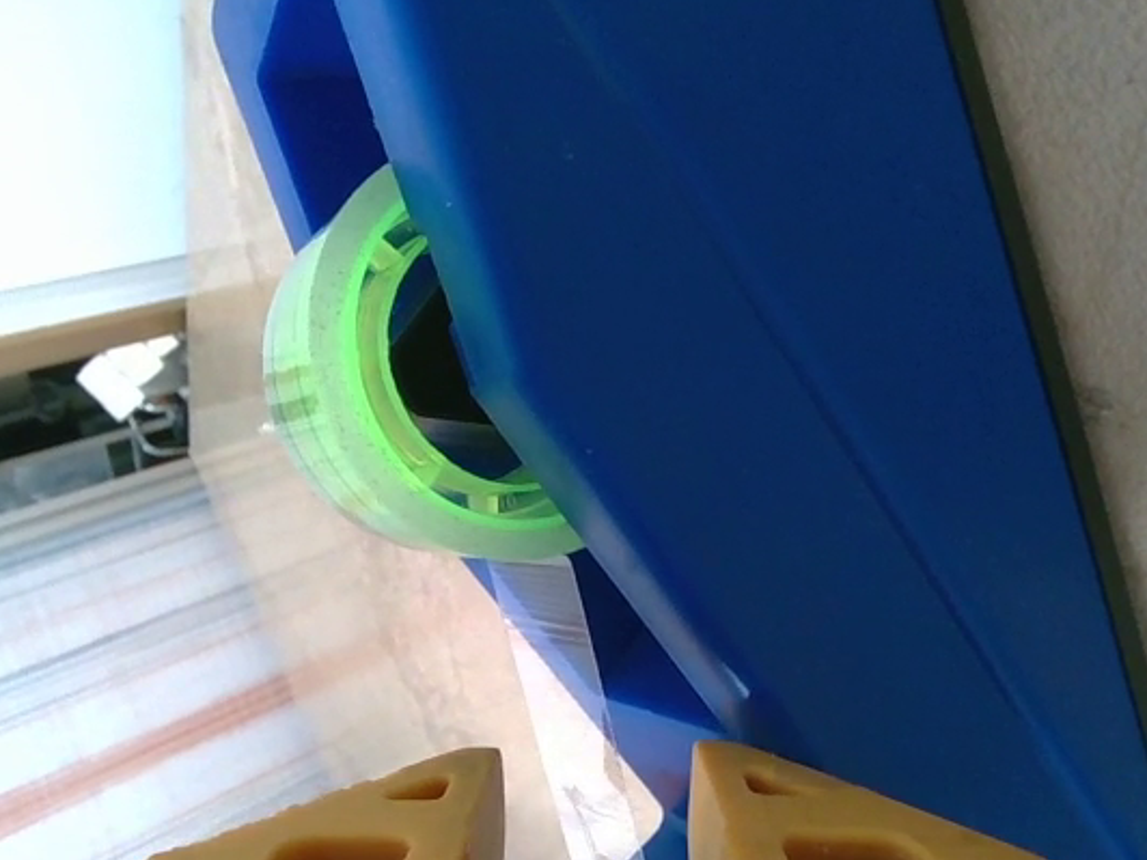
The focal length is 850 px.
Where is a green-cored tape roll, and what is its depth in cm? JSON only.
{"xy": [376, 395], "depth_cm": 7.5}
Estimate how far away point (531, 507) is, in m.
0.084
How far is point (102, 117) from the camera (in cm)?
47.5
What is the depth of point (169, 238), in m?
0.614
